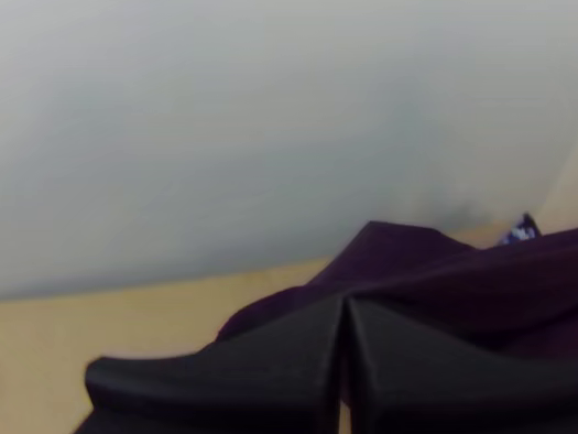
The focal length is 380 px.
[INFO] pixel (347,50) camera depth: 42.2 centimetres
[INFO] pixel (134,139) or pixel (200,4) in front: pixel (200,4)
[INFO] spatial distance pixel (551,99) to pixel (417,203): 35.0 centimetres
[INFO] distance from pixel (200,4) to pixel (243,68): 9.1 centimetres
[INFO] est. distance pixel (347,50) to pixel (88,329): 51.6 centimetres
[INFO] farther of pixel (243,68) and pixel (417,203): pixel (417,203)
